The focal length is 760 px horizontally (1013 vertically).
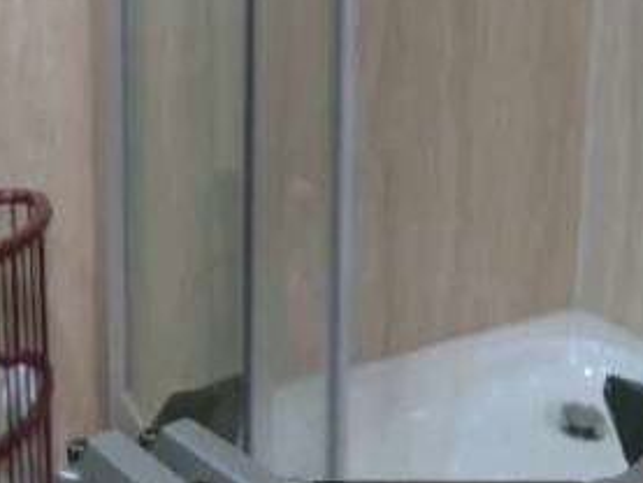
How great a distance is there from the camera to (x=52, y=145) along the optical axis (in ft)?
2.906

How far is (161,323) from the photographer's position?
0.847 meters

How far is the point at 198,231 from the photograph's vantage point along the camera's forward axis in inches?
28.35

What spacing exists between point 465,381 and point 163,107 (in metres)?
0.603

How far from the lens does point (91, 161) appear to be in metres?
0.905

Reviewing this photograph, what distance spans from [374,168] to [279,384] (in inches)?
20.57

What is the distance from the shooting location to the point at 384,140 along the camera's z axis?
3.659 feet

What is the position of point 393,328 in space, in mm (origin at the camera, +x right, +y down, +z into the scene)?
(116, 99, 1183)

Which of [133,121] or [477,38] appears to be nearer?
[133,121]

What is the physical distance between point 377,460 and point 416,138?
0.365m

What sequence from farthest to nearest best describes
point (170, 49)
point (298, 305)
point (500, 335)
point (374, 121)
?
point (500, 335), point (374, 121), point (170, 49), point (298, 305)

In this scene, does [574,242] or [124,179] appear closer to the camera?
[124,179]

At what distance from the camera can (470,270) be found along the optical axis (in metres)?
1.233

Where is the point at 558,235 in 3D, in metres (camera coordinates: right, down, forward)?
(0.425, -0.009, 1.314)

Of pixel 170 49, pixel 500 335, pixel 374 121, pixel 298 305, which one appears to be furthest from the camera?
pixel 500 335

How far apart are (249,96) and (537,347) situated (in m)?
0.821

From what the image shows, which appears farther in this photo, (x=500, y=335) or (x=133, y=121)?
(x=500, y=335)

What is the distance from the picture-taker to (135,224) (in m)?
0.889

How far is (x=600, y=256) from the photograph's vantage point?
1293mm

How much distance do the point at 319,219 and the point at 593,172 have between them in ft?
2.890

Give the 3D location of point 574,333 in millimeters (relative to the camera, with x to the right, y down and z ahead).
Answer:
(446, 119, 1298)

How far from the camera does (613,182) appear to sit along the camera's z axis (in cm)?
125.7

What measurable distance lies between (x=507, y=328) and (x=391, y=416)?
29.0cm
